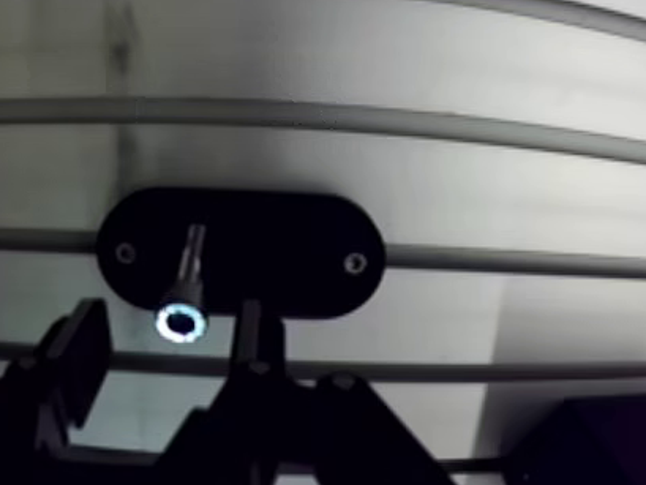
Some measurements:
In this image, is the cube located at (632, 463) over 44 centimetres away from the camera? Reply YES or NO.
Answer: NO
For this image, determine the depth of the spot at pixel (441, 117). (Unit: cm)
Answer: 21.9 centimetres
Depth of the spot at pixel (128, 460) from the viewer (cm)?
Answer: 25.1 centimetres
Judge whether the spot at pixel (43, 318) lies more than 10 centimetres away from the camera. Reply YES or NO.
Answer: YES
